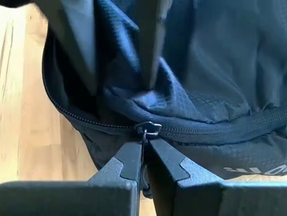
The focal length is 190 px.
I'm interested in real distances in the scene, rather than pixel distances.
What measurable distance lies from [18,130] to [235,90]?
210 mm

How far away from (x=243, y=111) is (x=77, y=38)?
0.119 meters

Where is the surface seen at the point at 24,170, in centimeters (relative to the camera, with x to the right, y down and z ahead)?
(-11.7, 6.2, 18.0)

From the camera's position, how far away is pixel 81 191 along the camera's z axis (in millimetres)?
33

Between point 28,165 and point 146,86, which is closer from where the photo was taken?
point 146,86

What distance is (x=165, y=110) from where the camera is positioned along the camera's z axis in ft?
0.328

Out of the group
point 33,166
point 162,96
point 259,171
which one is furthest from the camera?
point 33,166

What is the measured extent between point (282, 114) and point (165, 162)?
12.4cm

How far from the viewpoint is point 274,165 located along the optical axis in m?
0.142

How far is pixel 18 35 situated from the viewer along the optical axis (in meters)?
0.252

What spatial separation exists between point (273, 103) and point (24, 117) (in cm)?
23.3

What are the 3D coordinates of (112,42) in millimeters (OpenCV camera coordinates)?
(-16, -33, 96)

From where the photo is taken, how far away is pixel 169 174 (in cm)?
6.5

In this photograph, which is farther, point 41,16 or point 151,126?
point 41,16

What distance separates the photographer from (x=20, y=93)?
215 mm

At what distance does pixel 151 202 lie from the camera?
181mm

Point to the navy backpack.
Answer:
(222,78)

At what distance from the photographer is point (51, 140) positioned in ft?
0.640
